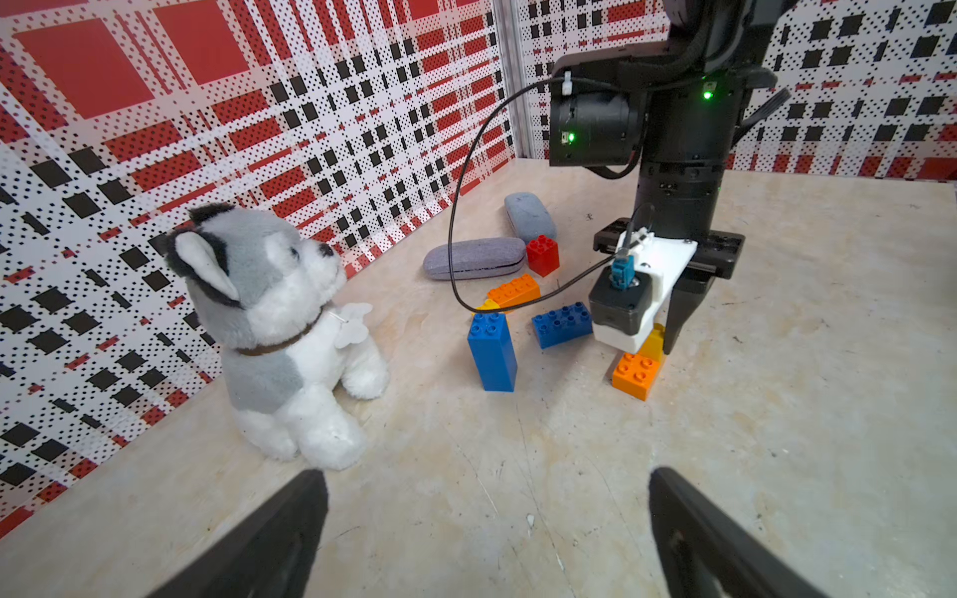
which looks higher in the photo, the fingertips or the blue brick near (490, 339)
The blue brick near (490, 339)
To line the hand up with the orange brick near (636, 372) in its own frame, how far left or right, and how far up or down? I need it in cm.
Right by 14.5 centimetres; down by 11.8 centimetres
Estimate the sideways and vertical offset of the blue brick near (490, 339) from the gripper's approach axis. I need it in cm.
Right by 0.6 centimetres; down by 8.5 centimetres
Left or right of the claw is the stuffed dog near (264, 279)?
Left
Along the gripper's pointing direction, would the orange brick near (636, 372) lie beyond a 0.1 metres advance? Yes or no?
Yes
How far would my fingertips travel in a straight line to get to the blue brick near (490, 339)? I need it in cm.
21.3 centimetres
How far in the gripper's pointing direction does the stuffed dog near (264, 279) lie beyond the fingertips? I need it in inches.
6.8 inches
